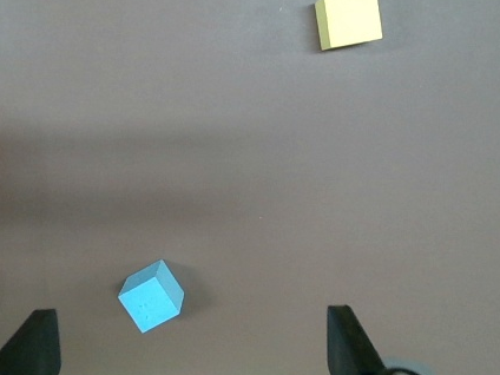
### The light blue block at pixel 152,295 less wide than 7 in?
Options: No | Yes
Yes

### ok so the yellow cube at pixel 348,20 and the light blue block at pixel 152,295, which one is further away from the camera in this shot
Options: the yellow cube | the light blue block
the light blue block

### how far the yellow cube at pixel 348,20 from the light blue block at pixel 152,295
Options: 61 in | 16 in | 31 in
16 in

